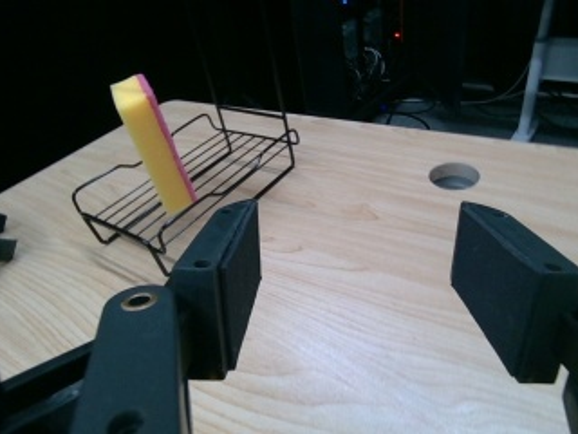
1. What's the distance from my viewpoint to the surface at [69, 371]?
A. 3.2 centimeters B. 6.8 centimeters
B
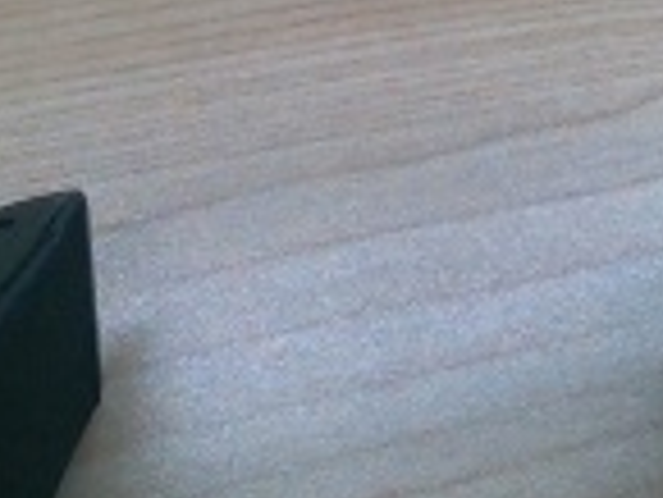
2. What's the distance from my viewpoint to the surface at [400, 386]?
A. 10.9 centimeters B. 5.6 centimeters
A
